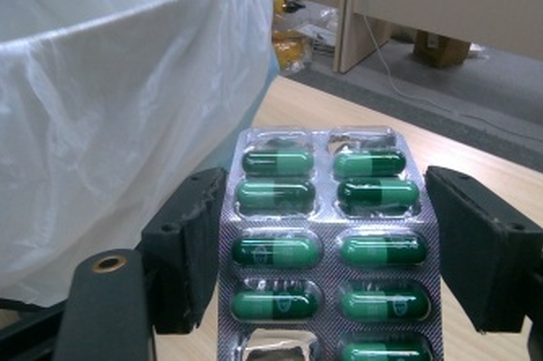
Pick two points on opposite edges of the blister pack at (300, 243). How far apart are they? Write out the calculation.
True size ≈ 5.0 cm
Opposite edges: (220, 243), (439, 243)
Apparent size = 439 - 220 = 219 px
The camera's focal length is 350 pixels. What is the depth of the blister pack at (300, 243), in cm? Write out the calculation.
Distance = focal length × true size / apparent size = 350 × 5.0 / 219 = 8.0 cm
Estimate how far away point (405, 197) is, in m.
0.083
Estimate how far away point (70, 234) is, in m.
0.159
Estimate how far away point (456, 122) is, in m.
1.519
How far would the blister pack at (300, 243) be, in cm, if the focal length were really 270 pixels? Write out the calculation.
Distance = focal length × true size / apparent size = 270 × 5.0 / 219 = 6.2 cm
